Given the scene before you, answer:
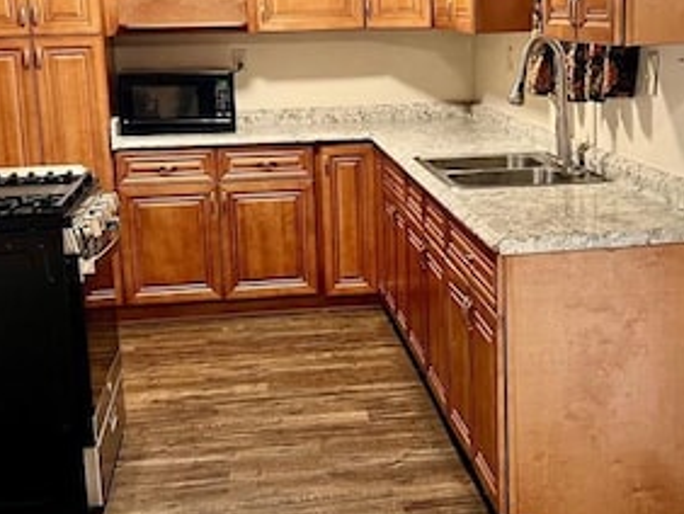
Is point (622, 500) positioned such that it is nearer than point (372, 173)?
Yes

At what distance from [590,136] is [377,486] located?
56.5 inches

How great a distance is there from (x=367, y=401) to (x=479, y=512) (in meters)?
1.01

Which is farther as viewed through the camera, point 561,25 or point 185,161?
point 185,161

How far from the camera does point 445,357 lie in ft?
11.7

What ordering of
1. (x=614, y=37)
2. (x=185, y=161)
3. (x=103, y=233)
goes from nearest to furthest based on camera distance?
1. (x=614, y=37)
2. (x=103, y=233)
3. (x=185, y=161)

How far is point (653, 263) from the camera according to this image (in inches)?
107

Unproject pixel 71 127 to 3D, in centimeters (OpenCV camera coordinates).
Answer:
(-121, -59, 494)

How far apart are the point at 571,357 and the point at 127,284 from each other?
9.42ft

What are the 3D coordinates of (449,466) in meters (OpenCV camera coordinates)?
(0.35, 0.67, 3.46)

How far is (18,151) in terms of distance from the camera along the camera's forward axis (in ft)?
16.2

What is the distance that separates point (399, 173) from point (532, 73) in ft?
2.40

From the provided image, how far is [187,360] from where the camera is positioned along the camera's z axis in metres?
4.68

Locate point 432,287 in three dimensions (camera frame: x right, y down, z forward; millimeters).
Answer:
(317, 104, 3705)

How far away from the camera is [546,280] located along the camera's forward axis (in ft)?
8.87

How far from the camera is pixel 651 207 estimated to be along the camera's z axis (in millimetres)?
3010

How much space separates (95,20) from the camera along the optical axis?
4905mm

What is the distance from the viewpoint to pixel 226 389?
169 inches

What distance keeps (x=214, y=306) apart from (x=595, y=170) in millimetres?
2252

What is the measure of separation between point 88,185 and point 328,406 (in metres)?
1.21

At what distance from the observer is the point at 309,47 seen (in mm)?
5539

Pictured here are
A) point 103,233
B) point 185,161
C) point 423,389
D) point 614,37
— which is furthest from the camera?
point 185,161

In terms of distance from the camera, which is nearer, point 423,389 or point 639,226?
point 639,226
